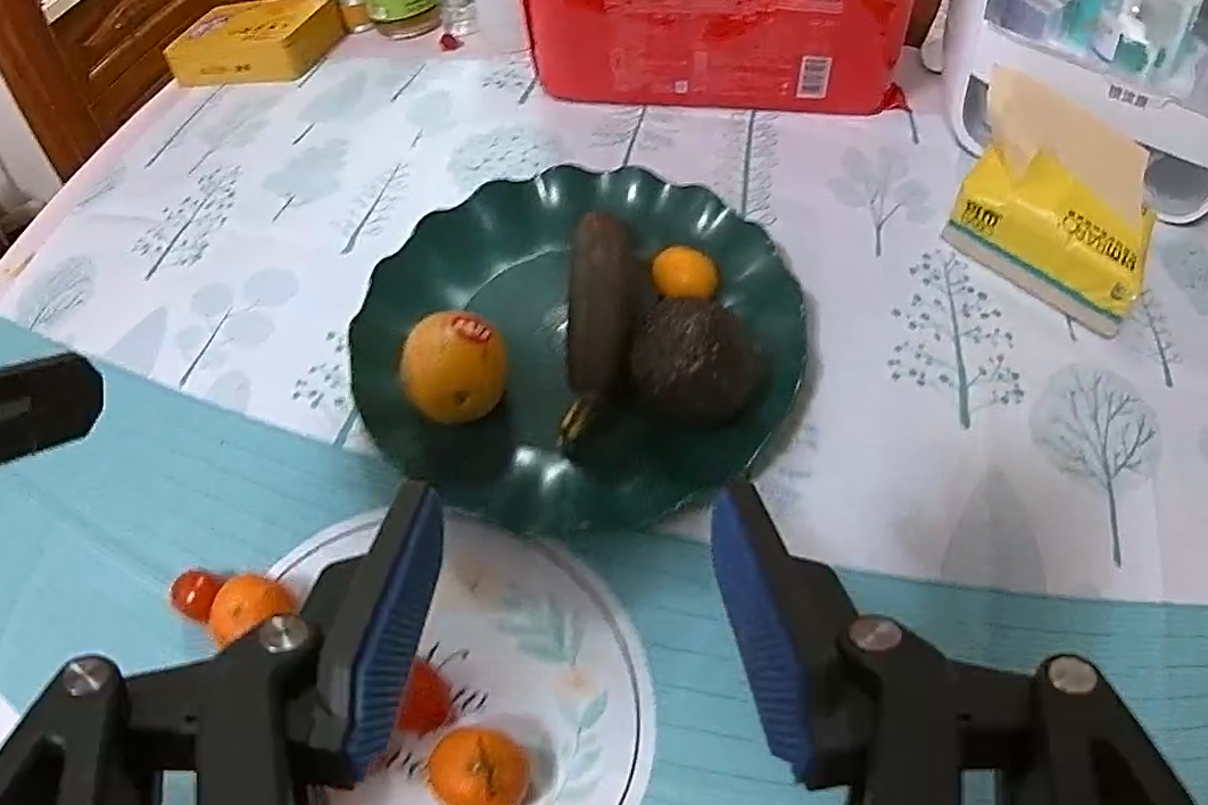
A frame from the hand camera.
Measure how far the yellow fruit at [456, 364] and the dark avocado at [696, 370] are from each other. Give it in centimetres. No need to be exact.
11

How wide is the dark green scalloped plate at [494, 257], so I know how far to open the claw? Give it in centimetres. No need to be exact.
24

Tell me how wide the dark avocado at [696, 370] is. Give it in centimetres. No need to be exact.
6

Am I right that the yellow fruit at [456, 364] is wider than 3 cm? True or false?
True

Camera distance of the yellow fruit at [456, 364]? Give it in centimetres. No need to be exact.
32

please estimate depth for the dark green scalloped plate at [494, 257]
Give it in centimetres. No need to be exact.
42

